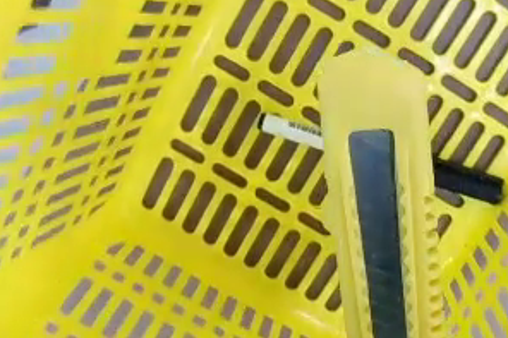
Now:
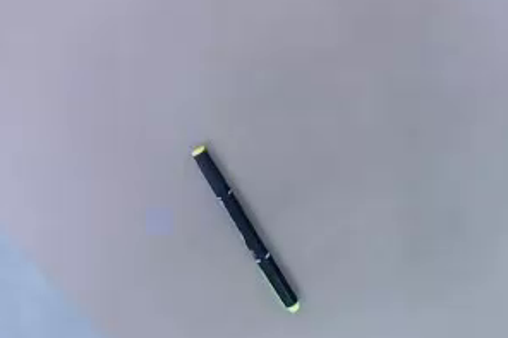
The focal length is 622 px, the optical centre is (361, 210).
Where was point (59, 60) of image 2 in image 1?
out of view
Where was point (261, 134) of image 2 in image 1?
out of view
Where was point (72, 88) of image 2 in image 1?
out of view
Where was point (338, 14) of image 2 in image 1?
out of view
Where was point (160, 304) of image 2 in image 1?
out of view
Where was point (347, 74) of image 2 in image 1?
out of view
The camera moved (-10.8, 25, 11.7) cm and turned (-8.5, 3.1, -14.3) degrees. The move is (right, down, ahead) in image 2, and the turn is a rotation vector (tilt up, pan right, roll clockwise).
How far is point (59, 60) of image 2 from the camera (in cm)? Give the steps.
In image 1: out of view, so can't triangulate
Depth: about 36.3 cm
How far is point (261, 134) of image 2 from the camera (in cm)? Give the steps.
In image 1: out of view, so can't triangulate
Depth: about 38.2 cm
